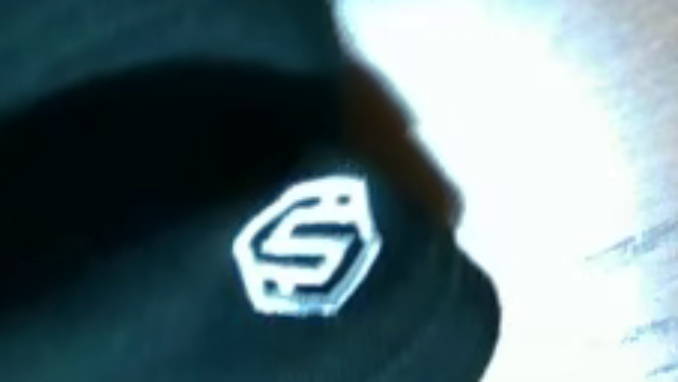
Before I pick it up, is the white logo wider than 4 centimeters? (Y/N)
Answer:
N
